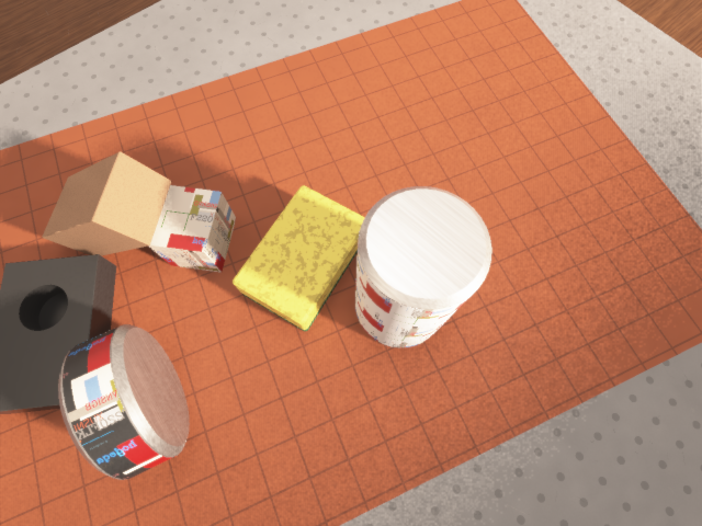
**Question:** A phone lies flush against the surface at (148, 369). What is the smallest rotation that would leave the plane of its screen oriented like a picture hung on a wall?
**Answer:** around 0 degrees

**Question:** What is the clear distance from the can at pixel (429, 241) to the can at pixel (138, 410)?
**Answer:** around 0.132 meters

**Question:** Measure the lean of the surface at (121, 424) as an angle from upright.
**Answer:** around 62 degrees

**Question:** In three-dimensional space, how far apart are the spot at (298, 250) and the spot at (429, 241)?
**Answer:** around 0.123 meters

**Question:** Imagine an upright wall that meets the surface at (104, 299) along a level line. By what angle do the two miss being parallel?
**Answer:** around 0 degrees

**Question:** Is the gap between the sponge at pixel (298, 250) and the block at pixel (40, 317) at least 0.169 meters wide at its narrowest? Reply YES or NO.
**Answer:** NO

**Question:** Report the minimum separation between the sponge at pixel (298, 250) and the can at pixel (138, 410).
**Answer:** around 0.062 meters

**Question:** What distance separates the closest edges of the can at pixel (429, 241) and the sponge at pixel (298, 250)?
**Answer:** around 0.015 meters

